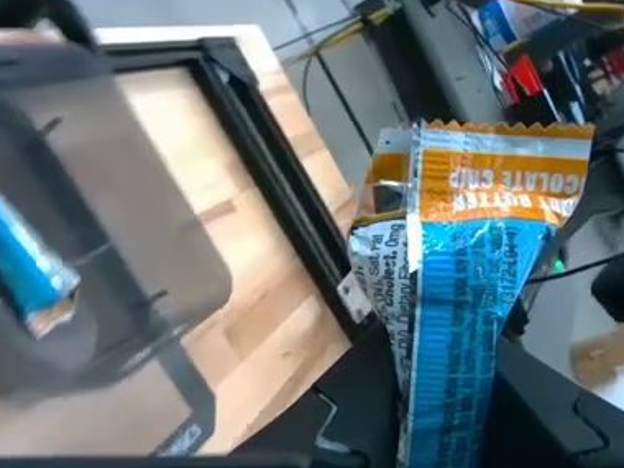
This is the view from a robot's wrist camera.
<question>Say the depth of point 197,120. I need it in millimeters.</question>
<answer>Approximately 554 mm</answer>
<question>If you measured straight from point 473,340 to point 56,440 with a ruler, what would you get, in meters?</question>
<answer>Approximately 0.337 m</answer>
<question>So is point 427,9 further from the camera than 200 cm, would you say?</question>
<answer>No</answer>
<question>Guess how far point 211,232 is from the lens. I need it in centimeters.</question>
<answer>Approximately 50.8 cm</answer>
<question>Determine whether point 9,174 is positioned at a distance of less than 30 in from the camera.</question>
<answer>Yes</answer>
